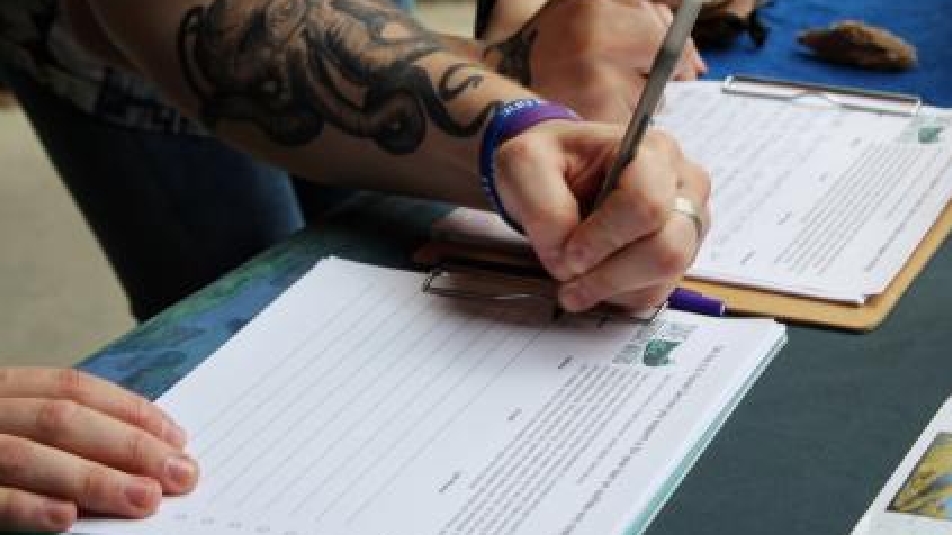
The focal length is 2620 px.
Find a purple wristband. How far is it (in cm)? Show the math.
Pixel: (507, 131)
Endpoints: (487, 196), (536, 100)
Size in the image = √((536 - 487)² + (196 - 100)²) = 108 px
True size ≈ 5.2 cm
Depth = focal length × true size / size in the image = 2620 × 5.2 / 108 = 126.1 cm
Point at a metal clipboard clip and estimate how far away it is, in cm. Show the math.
Pixel: (512, 288)
Endpoints: (426, 270), (656, 318)
Size in the image = √((656 - 426)² + (318 - 270)²) = 235 px
True size ≈ 10.8 cm
Depth = focal length × true size / size in the image = 2620 × 10.8 / 235 = 120.4 cm
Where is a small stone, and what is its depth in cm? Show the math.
Pixel: (860, 46)
Endpoints: (797, 34), (917, 57)
Size in the image = √((917 - 797)² + (57 - 34)²) = 122 px
True size ≈ 6.7 cm
Depth = focal length × true size / size in the image = 2620 × 6.7 / 122 = 143.9 cm
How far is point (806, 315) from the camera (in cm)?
116.9
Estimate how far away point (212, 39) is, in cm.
131.1
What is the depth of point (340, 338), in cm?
115.9
